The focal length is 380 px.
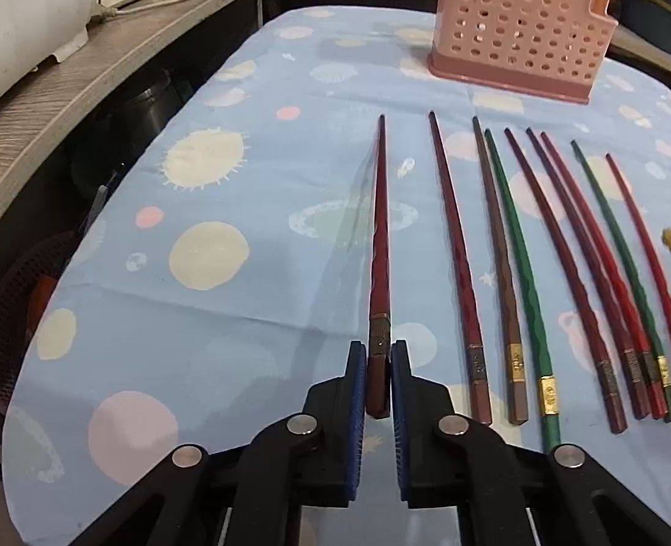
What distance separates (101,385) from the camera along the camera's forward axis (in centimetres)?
15.9

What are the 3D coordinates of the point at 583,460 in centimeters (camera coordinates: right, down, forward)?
(4.7, 3.8, 5.5)

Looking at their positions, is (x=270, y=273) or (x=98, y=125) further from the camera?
(x=98, y=125)

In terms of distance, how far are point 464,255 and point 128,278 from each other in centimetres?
19.1

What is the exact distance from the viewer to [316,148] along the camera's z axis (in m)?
0.254

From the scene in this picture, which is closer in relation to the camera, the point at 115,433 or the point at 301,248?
the point at 115,433

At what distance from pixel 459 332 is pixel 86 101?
298 millimetres

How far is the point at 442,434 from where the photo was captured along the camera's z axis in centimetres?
7.2

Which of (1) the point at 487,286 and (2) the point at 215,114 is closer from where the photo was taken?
(1) the point at 487,286

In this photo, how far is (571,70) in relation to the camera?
0.286m

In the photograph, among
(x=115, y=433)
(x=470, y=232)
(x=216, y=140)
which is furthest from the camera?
(x=216, y=140)

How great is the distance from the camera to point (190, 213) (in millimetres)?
222

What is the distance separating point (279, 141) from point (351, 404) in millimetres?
219

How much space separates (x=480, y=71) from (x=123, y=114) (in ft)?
1.519

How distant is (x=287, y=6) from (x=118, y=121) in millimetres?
396

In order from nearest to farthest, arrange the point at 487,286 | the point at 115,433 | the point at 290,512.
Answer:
the point at 290,512 < the point at 115,433 < the point at 487,286

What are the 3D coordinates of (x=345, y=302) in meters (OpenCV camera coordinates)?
(0.005, 0.015, 0.186)

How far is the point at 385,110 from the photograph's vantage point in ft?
0.927

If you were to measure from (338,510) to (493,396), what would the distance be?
0.086m

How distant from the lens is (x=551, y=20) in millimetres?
246

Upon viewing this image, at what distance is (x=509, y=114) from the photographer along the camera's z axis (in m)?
0.283

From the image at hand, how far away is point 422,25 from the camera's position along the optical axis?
421mm

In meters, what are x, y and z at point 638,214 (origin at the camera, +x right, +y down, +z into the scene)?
(0.227, -0.042, 0.214)
